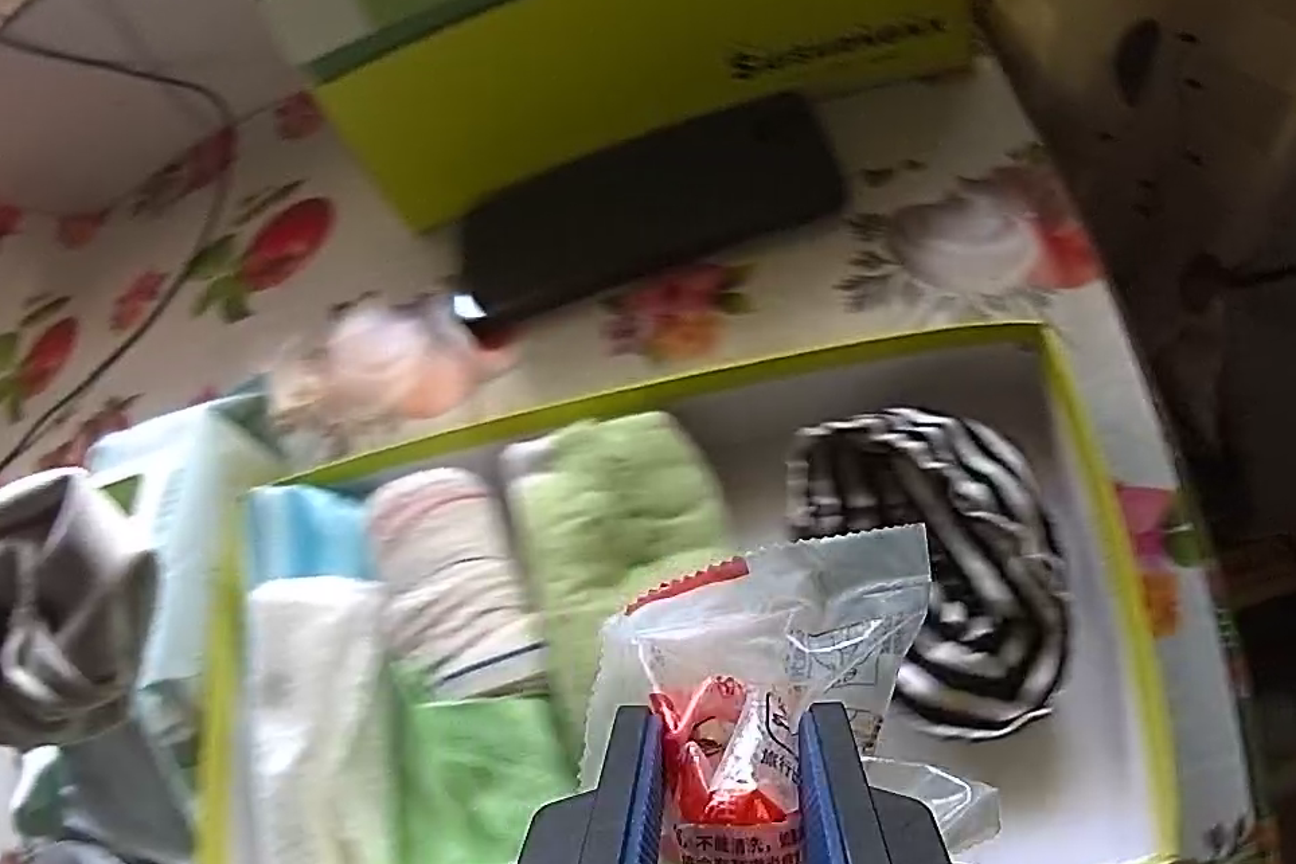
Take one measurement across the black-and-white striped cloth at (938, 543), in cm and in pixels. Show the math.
Real size ~ 9.2 cm
Opposite edges: (858, 417), (1045, 711)
Size in the image = sqrt((1045 - 858)**2 + (711 - 417)**2) = 348 px
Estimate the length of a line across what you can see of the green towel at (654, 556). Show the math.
Real size ~ 5.7 cm
Opposite edges: (529, 587), (729, 539)
Size in the image = sqrt((729 - 529)**2 + (587 - 539)**2) = 206 px
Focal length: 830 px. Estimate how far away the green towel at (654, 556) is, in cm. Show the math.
Distance from the camera = focal length * real size / size in the image = 830 * 5.7 / 206 = 23.0 cm
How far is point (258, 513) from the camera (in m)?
0.247
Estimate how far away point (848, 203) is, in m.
0.302
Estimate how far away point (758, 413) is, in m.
0.251
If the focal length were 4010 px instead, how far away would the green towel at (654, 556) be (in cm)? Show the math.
Distance from the camera = focal length * real size / size in the image = 4010 * 5.7 / 206 = 111.0 cm
